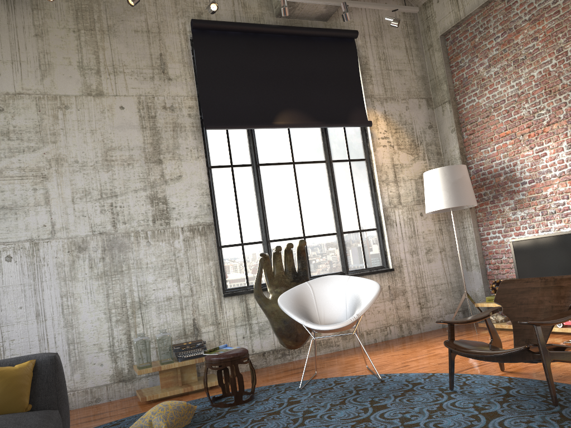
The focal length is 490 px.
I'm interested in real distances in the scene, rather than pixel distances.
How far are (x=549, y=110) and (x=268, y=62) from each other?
11.9 ft

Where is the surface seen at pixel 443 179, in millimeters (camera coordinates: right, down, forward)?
(2124, -682, 6639)

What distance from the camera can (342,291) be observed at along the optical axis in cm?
528

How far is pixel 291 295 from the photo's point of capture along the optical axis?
17.0 ft

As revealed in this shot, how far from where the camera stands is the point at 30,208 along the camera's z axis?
541 cm

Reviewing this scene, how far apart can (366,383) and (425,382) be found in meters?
0.56

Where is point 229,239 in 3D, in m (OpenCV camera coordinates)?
(-0.72, 0.13, 6.33)

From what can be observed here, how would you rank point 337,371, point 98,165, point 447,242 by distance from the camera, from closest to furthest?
1. point 337,371
2. point 98,165
3. point 447,242

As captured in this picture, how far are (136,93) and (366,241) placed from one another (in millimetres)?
3645

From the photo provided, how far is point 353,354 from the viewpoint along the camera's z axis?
617 cm

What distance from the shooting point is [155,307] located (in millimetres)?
5772

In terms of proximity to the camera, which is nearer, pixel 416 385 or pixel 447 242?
pixel 416 385

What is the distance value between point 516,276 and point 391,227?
176cm

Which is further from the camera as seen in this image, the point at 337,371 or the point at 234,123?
the point at 234,123

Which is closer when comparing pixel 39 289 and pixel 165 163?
pixel 39 289

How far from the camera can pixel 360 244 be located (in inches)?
278

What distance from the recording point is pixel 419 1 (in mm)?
7774

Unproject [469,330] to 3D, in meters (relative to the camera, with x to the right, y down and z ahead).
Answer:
(2.51, 1.37, 6.76)

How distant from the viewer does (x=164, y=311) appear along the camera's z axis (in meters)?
5.80

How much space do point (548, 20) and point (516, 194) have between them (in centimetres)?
215

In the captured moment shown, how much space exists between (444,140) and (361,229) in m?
2.01

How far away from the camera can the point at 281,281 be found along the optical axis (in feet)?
19.4

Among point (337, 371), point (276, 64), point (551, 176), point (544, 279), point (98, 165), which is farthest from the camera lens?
point (276, 64)
